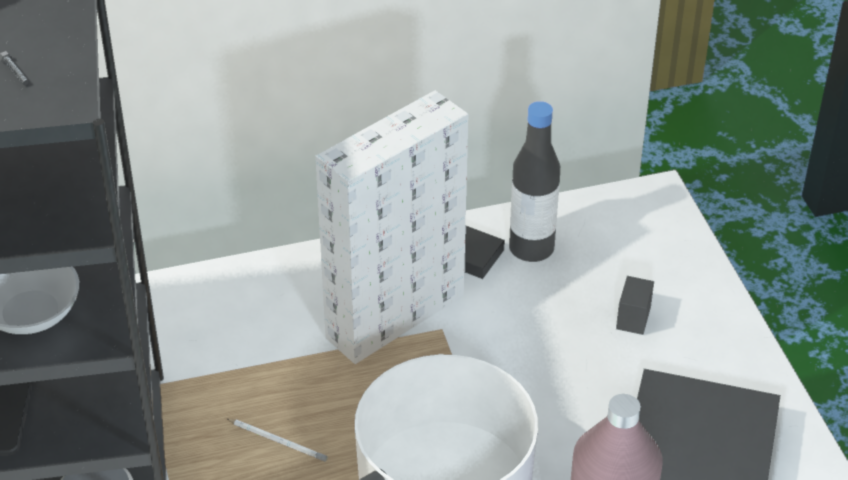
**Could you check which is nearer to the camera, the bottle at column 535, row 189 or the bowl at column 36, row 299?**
the bowl

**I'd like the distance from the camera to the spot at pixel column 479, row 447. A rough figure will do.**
2.0 m

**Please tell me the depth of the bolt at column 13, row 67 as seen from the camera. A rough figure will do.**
1.5 m

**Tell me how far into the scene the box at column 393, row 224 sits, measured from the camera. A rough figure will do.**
2.0 m

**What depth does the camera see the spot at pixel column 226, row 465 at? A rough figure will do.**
2.0 m

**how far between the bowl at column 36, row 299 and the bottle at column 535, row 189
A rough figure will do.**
0.7 m

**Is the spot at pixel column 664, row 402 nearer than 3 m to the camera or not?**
yes

